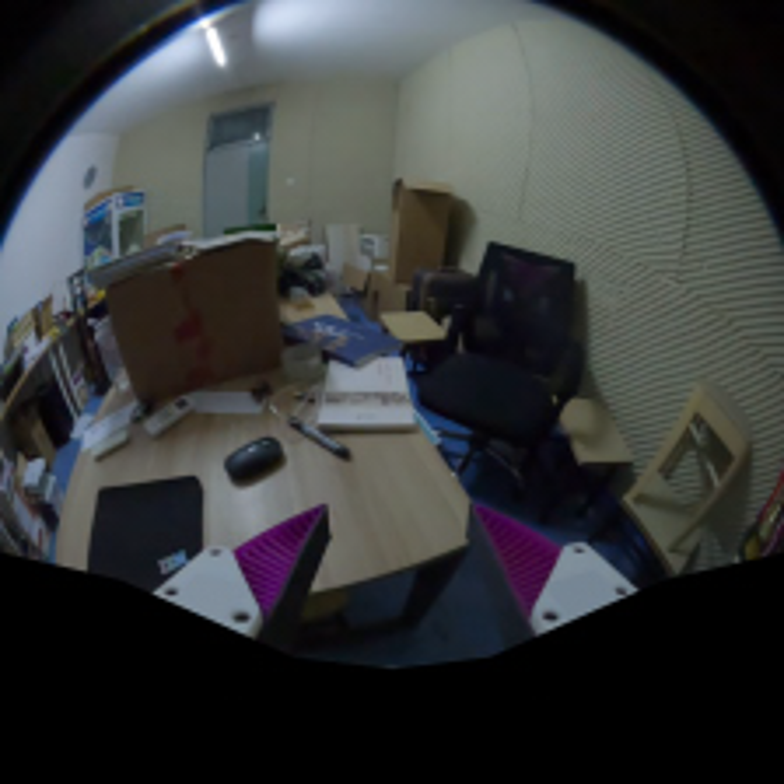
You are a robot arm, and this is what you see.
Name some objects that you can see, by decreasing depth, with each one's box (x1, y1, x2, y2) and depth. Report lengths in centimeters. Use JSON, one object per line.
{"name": "cardboard box", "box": [343, 262, 371, 298], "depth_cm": 282.6}
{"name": "cardboard box", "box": [364, 270, 410, 318], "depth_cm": 244.4}
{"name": "cardboard box", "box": [388, 178, 452, 284], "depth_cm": 196.8}
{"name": "wooden stool", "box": [378, 312, 448, 364], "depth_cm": 163.0}
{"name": "black office chair", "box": [420, 242, 584, 486], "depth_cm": 126.2}
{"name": "wooden stool", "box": [560, 399, 634, 514], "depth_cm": 93.4}
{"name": "white book", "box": [318, 357, 416, 430], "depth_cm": 59.7}
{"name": "cardboard box", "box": [108, 238, 284, 402], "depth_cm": 55.7}
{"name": "white power strip", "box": [144, 396, 192, 438], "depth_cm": 52.6}
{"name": "black pen", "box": [287, 416, 350, 458], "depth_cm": 50.6}
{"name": "black computer mouse", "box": [224, 438, 284, 483], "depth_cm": 44.6}

